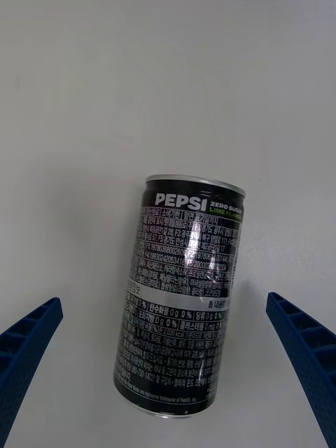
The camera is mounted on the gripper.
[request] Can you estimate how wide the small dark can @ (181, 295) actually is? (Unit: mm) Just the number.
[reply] 50
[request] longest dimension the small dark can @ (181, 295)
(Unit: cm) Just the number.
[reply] 10
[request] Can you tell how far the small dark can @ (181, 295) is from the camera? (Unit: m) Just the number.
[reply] 0.12
